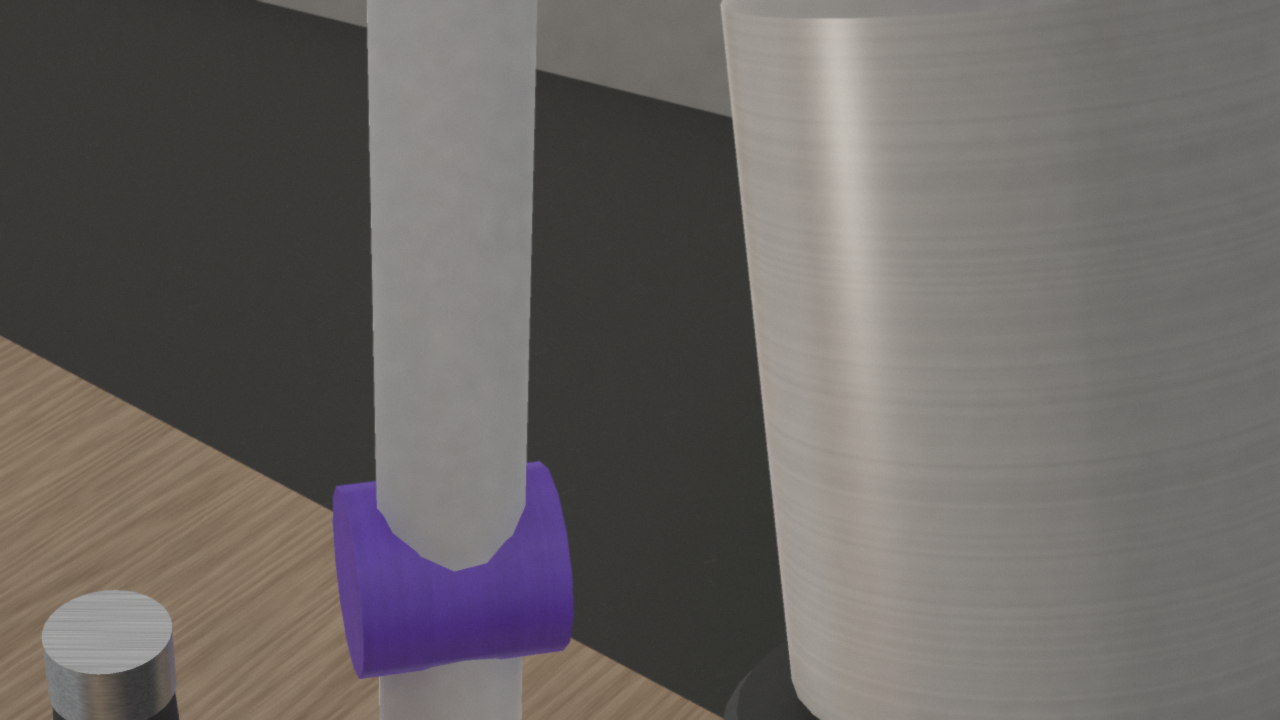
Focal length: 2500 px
deeper of the point at (766, 637) and the point at (1240, 569) = point at (766, 637)
deeper of the point at (651, 294) and the point at (403, 222) = point at (651, 294)
deeper of the point at (682, 583) and the point at (904, 315) = point at (682, 583)
the point at (934, 177) depth value (inches) = 8.8
Distance (the point at (904, 315), the point at (934, 177)) (inches) = 0.5
straight-line distance the point at (682, 583) to the point at (651, 294) (inches) = 19.8
